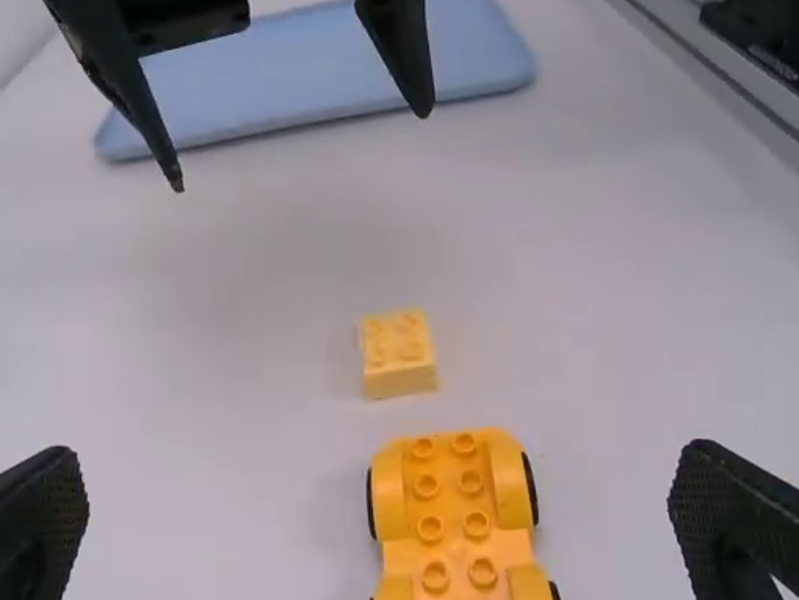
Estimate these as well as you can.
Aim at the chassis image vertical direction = down
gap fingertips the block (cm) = 18.9
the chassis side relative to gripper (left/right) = right
